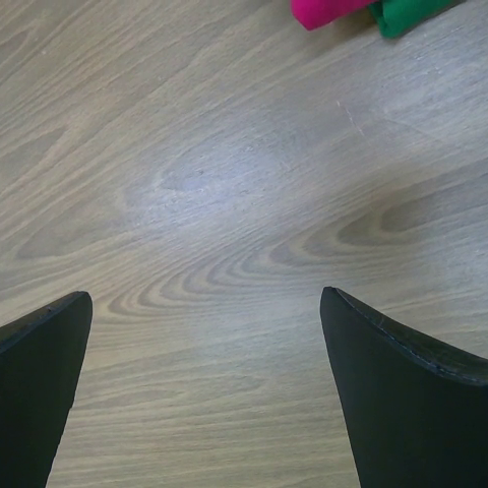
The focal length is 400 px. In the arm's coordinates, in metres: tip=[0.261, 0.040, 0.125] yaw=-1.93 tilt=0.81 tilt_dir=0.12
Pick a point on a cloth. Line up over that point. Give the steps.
Cloth: pixel (395, 15)
Spot straight below the gripper: (284, 251)
Offset right in the image ≈ 0.056 m
Offset up in the image ≈ 0.111 m
Image right, in the arm's axes = (cos(yaw), sin(yaw)) = (cos(-1.93), sin(-1.93)) = (-0.352, -0.936)
Image up, in the arm's axes = (-sin(yaw), cos(yaw)) = (0.936, -0.352)
Move = offset right × image right + offset up × image up = 0.056 × (-0.352, -0.936) + 0.111 × (0.936, -0.352) = (0.084, -0.091) m
New position = tip + move = (0.261, 0.040) + (0.084, -0.091) = (0.345, -0.051) m
Distance to move = √(0.084² + (-0.091)²) = 0.124 m
Lined up already (within 0.02 m)? 0.124 ≥ 0.02, so no
